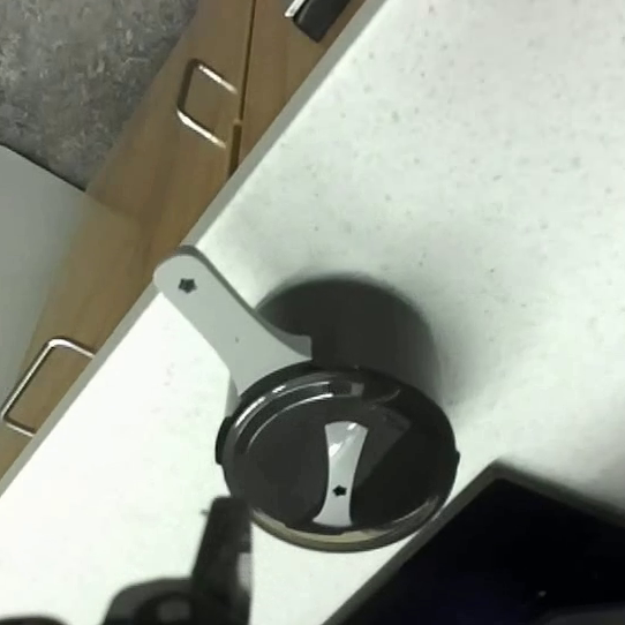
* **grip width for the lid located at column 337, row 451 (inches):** 4.6
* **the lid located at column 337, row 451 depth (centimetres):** 38.7
